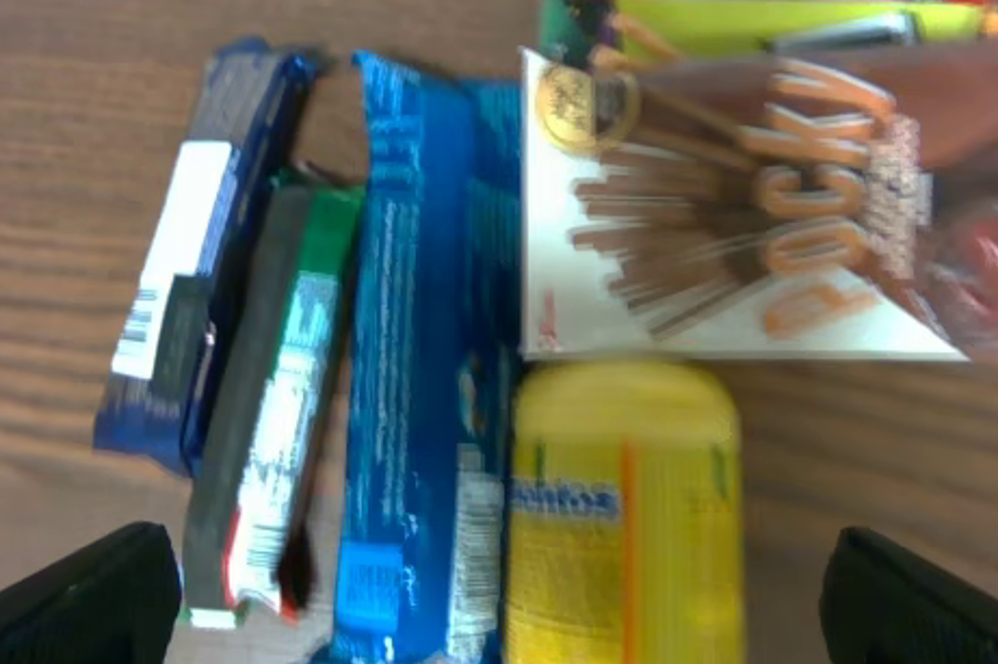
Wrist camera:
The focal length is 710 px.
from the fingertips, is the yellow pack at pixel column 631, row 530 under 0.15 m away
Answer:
Yes
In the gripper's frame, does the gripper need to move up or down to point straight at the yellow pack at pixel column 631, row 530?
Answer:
Down
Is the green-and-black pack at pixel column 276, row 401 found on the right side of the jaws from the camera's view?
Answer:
No
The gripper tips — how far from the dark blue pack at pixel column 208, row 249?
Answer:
0.145 m
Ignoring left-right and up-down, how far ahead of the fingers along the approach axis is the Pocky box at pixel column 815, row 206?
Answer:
0.082 m
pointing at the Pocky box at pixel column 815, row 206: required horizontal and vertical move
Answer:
0.072 m right / 0.025 m up
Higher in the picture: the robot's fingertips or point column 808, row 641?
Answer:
The robot's fingertips
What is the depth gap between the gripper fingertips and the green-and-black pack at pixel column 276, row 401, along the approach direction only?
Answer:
0.095 m
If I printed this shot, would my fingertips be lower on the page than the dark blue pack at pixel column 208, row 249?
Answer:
Yes
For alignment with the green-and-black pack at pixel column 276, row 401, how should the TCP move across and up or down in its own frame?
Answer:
0.061 m left / 0.036 m down
